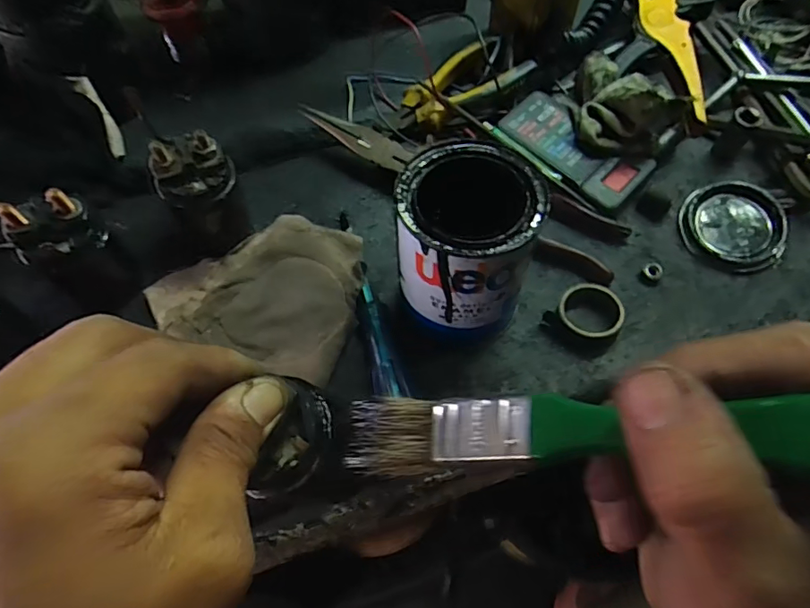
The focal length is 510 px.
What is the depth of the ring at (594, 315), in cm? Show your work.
Endpoints: (555, 314), (626, 314)
True span ≈ 4.9 cm
Span in the image = 626 - 555 = 71 px
Depth = focal length · true span / span in the image = 510 · 4.9 / 71 = 35.2 cm
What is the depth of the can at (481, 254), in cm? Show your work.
Endpoints: (463, 140), (463, 344)
True span ≈ 12.8 cm
Span in the image = 344 - 140 = 204 px
Depth = focal length · true span / span in the image = 510 · 12.8 / 204 = 32.0 cm
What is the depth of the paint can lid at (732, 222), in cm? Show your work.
Endpoints: (676, 227), (788, 227)
True span ≈ 8.4 cm
Span in the image = 788 - 676 = 112 px
Depth = focal length · true span / span in the image = 510 · 8.4 / 112 = 38.2 cm
